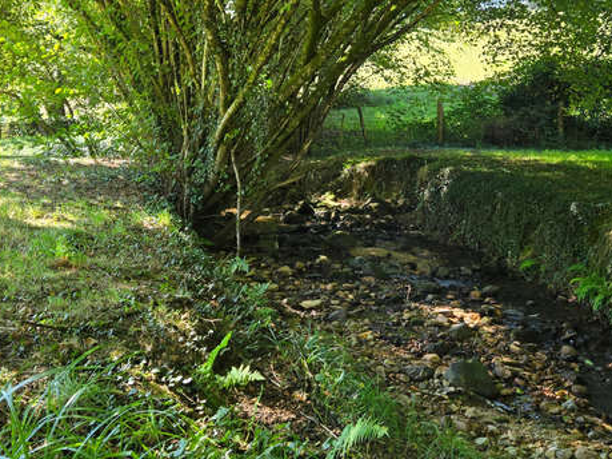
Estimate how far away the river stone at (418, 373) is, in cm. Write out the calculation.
Opposite edges: (403, 371), (434, 371)
Real span ≈ 25.2 cm
Span in pixels = 434 − 403 = 31 px
Focal length ≈ 530 px
Depth = focal length × real span / span in pixels = 530 × 25.2 / 31 = 430.8 cm
